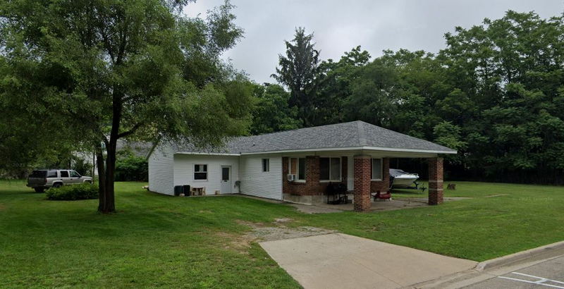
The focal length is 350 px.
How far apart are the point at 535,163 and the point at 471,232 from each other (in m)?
29.9

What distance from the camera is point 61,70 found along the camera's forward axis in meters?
9.26

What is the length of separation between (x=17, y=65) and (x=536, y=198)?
23716 mm

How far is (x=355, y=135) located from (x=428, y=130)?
2916 cm

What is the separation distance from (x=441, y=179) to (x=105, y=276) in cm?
1543

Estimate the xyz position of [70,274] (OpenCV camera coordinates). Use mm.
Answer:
(-3428, 2112, 5742)

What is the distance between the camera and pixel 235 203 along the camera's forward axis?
56.4 feet

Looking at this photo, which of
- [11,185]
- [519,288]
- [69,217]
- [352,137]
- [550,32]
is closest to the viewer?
[519,288]

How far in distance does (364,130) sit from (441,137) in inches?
947

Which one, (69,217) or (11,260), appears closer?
(11,260)

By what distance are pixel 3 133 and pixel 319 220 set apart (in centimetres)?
1140

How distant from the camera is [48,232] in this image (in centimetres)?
944

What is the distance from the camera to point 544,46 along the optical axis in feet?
119

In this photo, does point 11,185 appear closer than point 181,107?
No

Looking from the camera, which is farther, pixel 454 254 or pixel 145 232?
pixel 145 232

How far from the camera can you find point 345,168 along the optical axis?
61.5 feet

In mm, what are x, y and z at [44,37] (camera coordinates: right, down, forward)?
(-6326, -2848, 9430)

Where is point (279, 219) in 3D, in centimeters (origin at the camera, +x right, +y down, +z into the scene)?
(-9, 266, 1253)

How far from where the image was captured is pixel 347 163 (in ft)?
61.6

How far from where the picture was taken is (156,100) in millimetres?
9445

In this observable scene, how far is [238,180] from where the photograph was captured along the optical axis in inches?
906

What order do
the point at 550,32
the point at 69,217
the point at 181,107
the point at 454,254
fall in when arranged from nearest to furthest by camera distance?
1. the point at 454,254
2. the point at 181,107
3. the point at 69,217
4. the point at 550,32

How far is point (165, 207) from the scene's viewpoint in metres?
15.4
